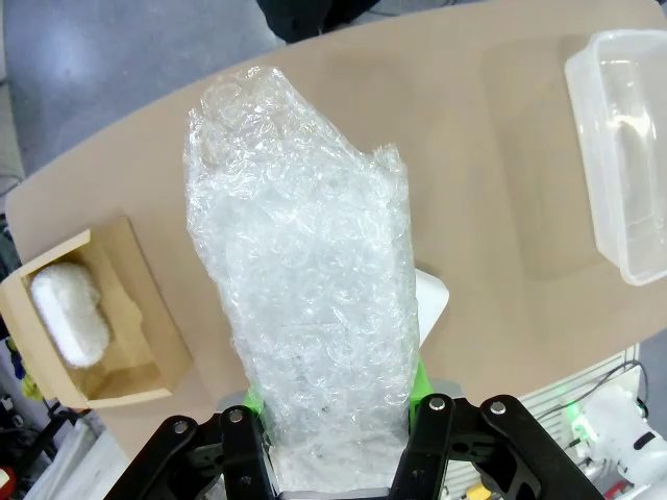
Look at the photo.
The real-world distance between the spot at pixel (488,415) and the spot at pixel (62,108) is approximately 183.3 cm.
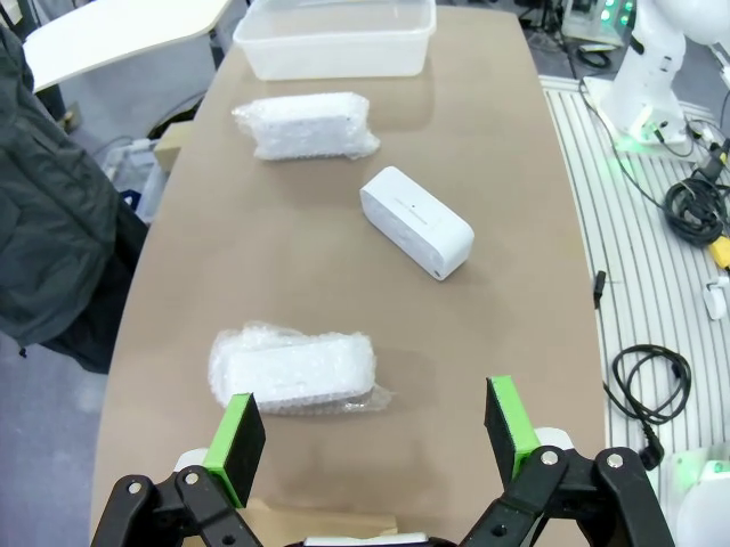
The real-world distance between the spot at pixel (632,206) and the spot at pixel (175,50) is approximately 290.1 cm.
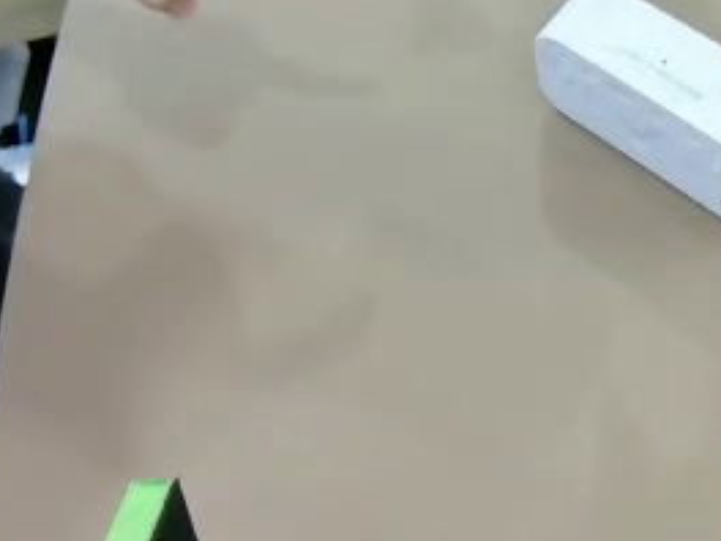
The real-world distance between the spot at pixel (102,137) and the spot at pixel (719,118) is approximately 36.0 cm.
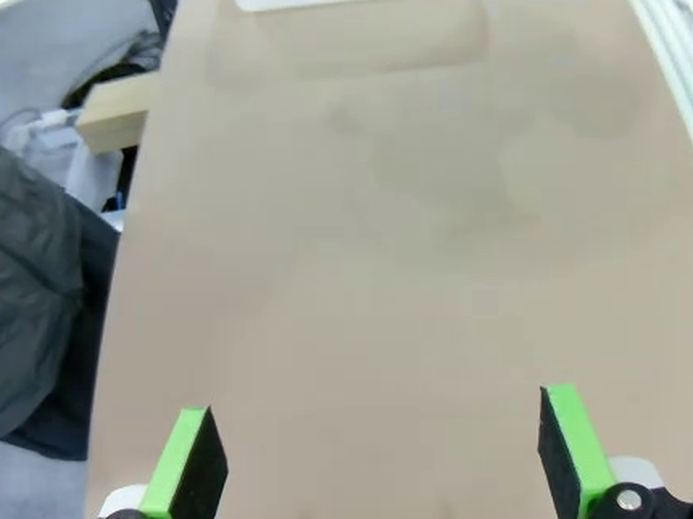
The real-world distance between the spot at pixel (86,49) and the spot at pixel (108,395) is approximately 222.6 cm.
